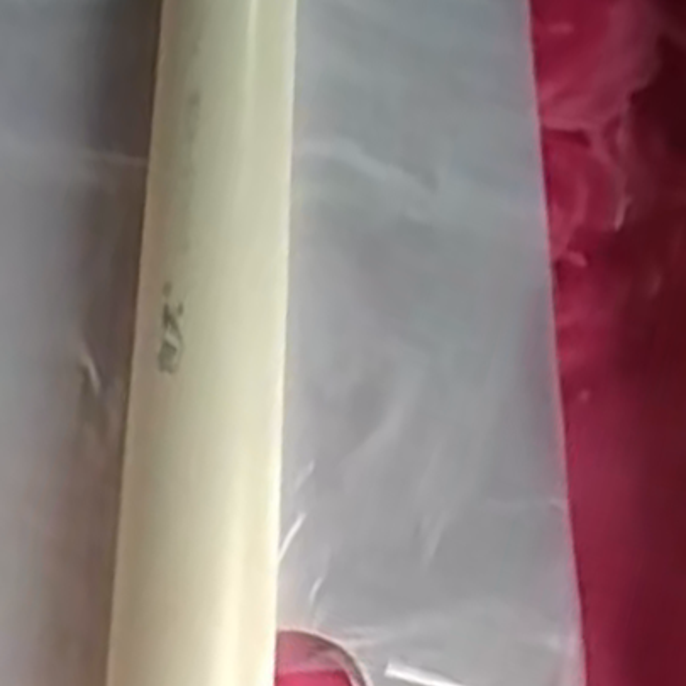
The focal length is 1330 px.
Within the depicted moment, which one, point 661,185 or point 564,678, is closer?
point 564,678

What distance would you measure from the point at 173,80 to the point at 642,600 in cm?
19.4

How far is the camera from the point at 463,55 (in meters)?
0.392

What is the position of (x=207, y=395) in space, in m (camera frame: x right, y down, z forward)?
(-0.033, 0.013, 0.320)

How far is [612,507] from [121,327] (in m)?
0.143

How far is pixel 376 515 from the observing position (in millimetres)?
345

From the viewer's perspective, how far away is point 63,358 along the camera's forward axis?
1.214 feet

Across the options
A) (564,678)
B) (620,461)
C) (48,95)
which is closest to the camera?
(564,678)

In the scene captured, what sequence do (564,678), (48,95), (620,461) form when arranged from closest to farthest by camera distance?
(564,678) → (620,461) → (48,95)

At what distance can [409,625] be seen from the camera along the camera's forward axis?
32.9cm

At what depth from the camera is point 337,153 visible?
39.4cm

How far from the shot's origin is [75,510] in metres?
0.341

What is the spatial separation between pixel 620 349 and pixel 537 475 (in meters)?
0.046

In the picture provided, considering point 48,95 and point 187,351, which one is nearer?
point 187,351

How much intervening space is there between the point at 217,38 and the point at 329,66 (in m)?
0.039

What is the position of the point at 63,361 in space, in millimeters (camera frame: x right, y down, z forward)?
(-78, 5, 369)

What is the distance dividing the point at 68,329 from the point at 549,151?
15.0 centimetres

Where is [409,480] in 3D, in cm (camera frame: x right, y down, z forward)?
(1.8, 3.6, 35.1)

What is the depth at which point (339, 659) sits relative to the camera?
32.7cm

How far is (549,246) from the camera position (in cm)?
37.9

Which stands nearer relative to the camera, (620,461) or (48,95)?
(620,461)

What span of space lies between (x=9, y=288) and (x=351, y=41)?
0.411 ft

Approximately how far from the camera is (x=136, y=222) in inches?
14.67
